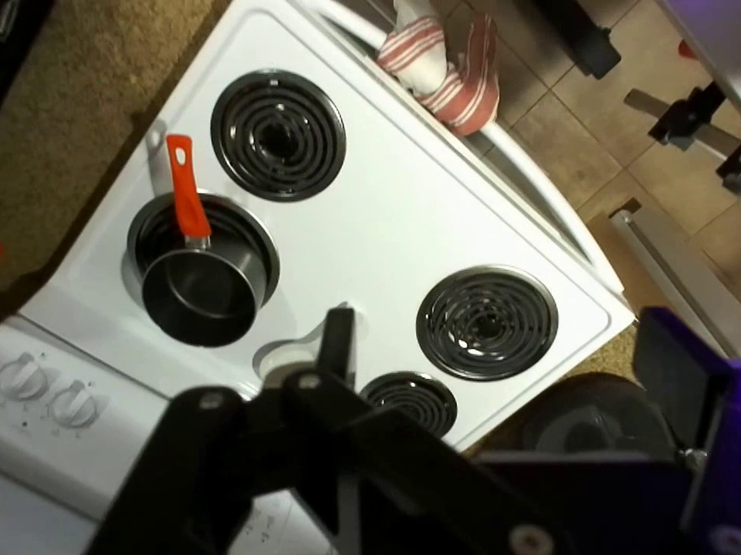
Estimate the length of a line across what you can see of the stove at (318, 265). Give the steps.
True size: about 76.2 cm
Edges: (139, 143), (522, 404)
Size in pixels = sqrt((522 - 139)^2 + (404 - 143)^2) = 463 px
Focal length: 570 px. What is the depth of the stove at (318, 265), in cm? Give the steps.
Depth = focal length * true size / size in pixels = 570 * 76.2 / 463 = 93.8 cm
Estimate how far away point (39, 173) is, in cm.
86.3
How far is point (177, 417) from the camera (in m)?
0.10
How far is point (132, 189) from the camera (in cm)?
83.2
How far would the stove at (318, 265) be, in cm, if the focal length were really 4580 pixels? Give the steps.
Depth = focal length * true size / size in pixels = 4580 * 76.2 / 463 = 753.8 cm
